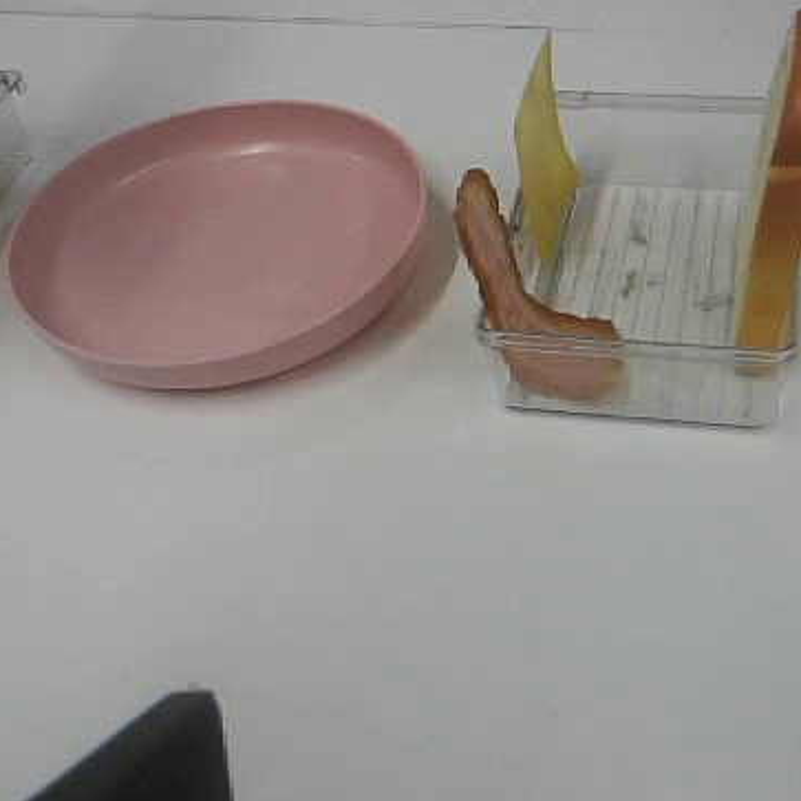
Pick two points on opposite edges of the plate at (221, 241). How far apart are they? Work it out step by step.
Actual span ≈ 19.9 cm
Opposite edges: (15, 297), (424, 195)
Span in pixels = sqrt((424 - 15)^2 + (297 - 195)^2) = 422 px
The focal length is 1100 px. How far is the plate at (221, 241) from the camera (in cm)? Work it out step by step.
Depth = focal length * actual span / span in pixels = 1100 * 19.9 / 422 = 51.9 cm
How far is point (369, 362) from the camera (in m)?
0.516
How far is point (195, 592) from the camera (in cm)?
43.5
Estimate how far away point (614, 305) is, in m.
0.532
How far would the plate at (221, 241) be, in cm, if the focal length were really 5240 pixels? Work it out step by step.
Depth = focal length * actual span / span in pixels = 5240 * 19.9 / 422 = 247.1 cm
